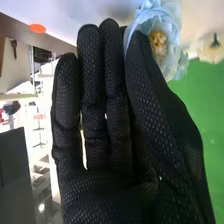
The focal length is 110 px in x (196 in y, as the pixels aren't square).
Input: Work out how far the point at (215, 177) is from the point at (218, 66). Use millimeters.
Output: 581
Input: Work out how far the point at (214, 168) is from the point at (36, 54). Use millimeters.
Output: 2408
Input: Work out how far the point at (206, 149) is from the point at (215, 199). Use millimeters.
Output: 279
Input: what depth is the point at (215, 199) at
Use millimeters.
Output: 1071
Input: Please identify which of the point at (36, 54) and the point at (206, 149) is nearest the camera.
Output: point at (206, 149)
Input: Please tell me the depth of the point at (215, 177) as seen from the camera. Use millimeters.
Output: 1061
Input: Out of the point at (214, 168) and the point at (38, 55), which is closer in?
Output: point at (214, 168)
